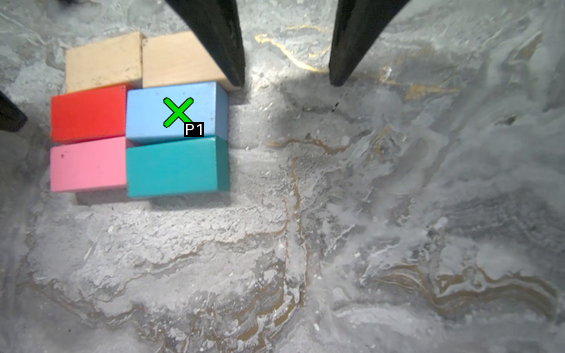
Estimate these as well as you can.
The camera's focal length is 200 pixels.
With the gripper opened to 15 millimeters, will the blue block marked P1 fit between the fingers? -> Nope
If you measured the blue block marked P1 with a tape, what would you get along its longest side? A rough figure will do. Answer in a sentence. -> The estimated length of the blue block marked P1 is 63 millimeters.
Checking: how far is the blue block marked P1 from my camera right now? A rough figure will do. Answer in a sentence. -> The distance from the camera to the blue block marked P1 comes out to 115 millimeters.
